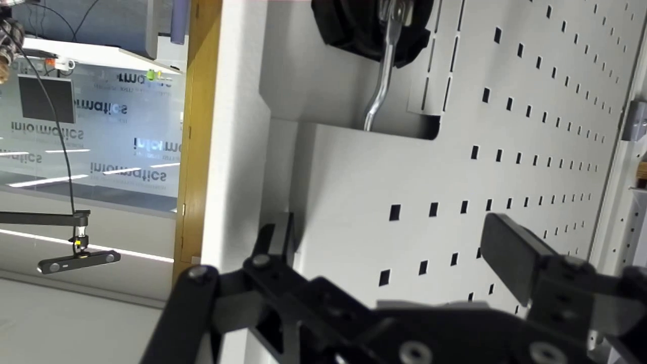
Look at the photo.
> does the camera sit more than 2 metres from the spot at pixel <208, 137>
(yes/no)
yes
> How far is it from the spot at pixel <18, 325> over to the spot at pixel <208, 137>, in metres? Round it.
2.07 metres
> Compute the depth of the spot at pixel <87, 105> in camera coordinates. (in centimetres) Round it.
318 centimetres
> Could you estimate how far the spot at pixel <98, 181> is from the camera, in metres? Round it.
3.23 metres
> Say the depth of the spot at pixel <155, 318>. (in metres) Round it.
3.04 metres
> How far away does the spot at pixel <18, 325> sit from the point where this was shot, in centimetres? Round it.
271 centimetres
